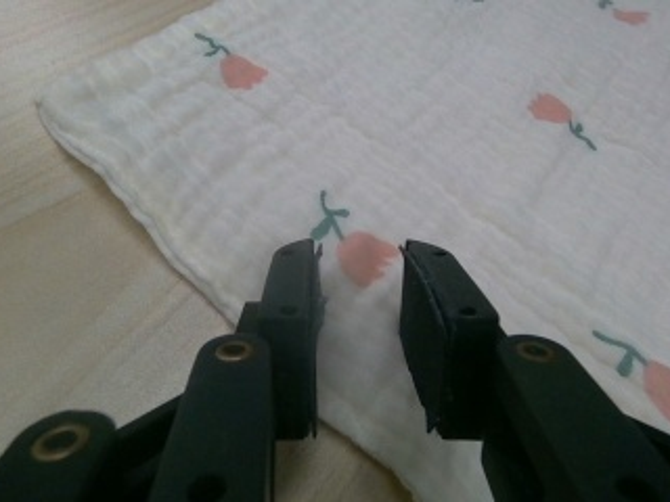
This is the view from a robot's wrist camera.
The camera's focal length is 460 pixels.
1. Is point <344, 206> at less than 0.06 meters from the camera? Reply YES or NO.
NO.
2. From the viewpoint of this shot, is point <537, 264> under 0.3 meters away? Reply YES or NO.
YES.
3. How far are point <449, 222> and point <132, 137> from each other?
0.097 meters.
4. So how far away from us is point <459, 314> in this picture?
0.074 meters.
